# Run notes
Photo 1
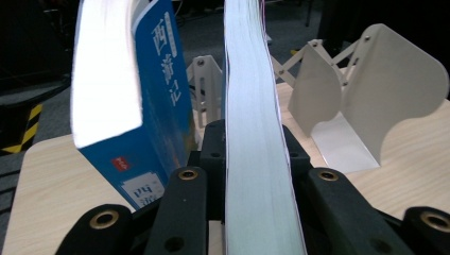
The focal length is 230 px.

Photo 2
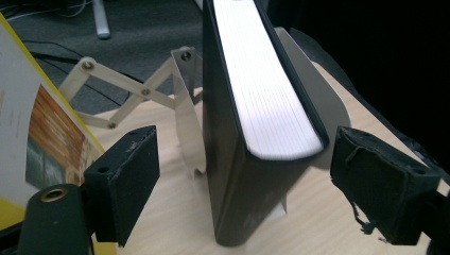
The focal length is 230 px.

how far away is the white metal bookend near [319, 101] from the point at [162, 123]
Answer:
23.4 centimetres.
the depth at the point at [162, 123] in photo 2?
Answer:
35.1 centimetres.
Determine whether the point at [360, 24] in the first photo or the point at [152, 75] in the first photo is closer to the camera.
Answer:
The point at [152, 75] in the first photo.
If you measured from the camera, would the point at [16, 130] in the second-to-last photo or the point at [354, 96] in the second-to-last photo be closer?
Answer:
The point at [354, 96] in the second-to-last photo.
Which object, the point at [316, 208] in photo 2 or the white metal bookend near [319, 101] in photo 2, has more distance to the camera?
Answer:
The point at [316, 208] in photo 2.
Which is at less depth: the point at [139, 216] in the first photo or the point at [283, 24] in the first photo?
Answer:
The point at [139, 216] in the first photo.
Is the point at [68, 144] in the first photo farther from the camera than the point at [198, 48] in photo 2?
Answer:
Nope.
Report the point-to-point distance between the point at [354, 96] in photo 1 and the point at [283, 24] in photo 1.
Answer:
182.8 centimetres.
